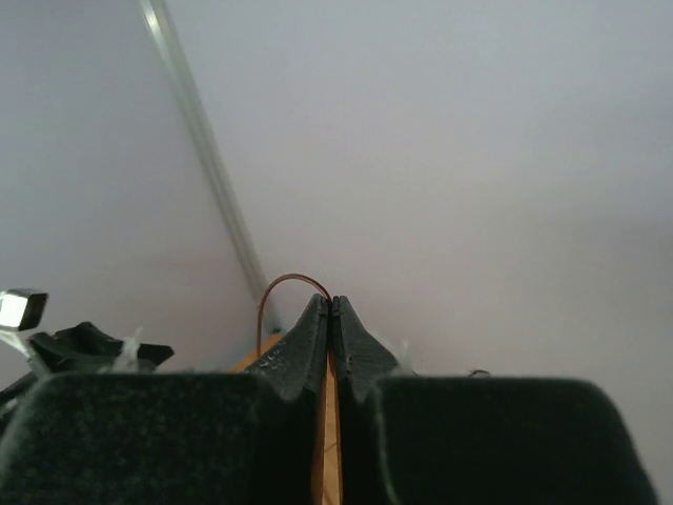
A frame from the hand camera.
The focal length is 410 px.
Operator: Now determine: the surface at [267, 365] or the surface at [490, 168], which is farther from the camera?
Robot: surface at [490, 168]
Operator: Depth of the surface at [366, 26] from the viewer, in millimeters? Digits only.
Robot: 525
Operator: how far away is the surface at [61, 138] from the camera in this shot
Use millimeters. Digits only.
Robot: 745
Operator: Camera-to-surface at [549, 19] range, in millimeters? Digits only.
Robot: 388
Operator: Give me the depth of the surface at [492, 158]. Use millimeters. Digits only.
Robot: 492
Operator: What's the camera depth reading for the surface at [32, 132], in millimeters? Digits only.
Robot: 711
Operator: Quick check: how far is the surface at [267, 365] from the surface at [490, 168], in millimeters? Digits only.
Robot: 481
